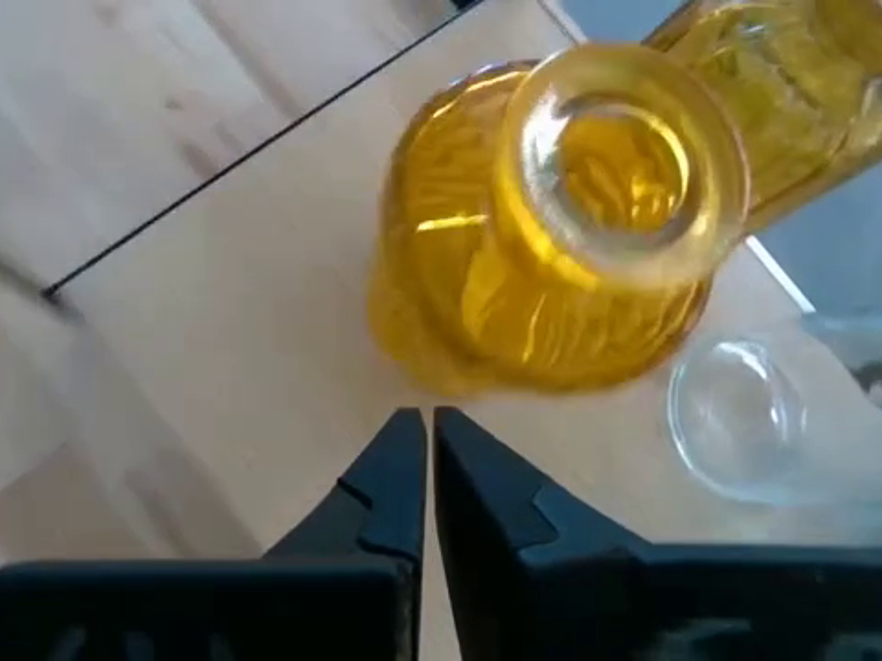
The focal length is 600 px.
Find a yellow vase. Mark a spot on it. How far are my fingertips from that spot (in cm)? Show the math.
Where the fingertips would meet: at (429, 432), depth: about 10.9 cm
Yellow vase: at (566, 204), depth: about 9.6 cm
Forward = object depth - fingertip depth = 9.6 - 10.9 = -1.3 cm
Right of the fingertips: about 2.1 cm
Down from the fingertips: about -3.9 cm
Straight-line distance = sqrt(forward^2 + right^2 + down^2) = sqrt((-1.3)^2 + 2.1^2 + (-3.9)^2) = 4.6 cm
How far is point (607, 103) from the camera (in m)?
0.099
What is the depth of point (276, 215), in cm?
19.2
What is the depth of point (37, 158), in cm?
22.6
